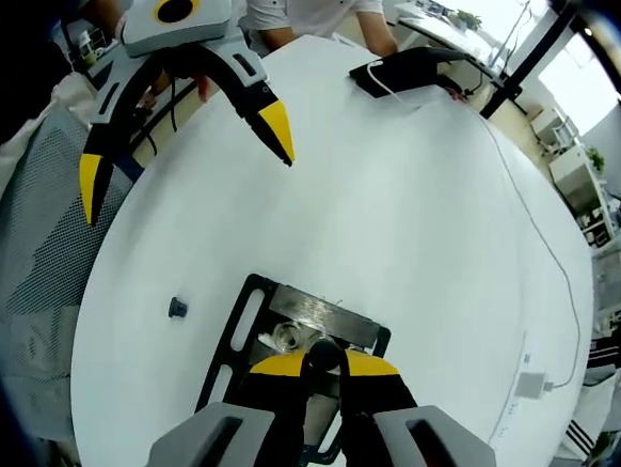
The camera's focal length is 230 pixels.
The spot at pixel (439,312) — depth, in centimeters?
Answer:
19.9 centimeters
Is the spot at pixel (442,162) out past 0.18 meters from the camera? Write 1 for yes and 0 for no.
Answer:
1
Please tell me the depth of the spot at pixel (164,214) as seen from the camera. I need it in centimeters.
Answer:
19.9 centimeters
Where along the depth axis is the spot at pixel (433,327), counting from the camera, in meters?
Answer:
0.193 meters
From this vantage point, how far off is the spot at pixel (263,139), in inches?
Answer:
6.4 inches
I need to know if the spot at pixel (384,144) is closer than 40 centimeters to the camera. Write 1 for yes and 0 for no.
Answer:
1
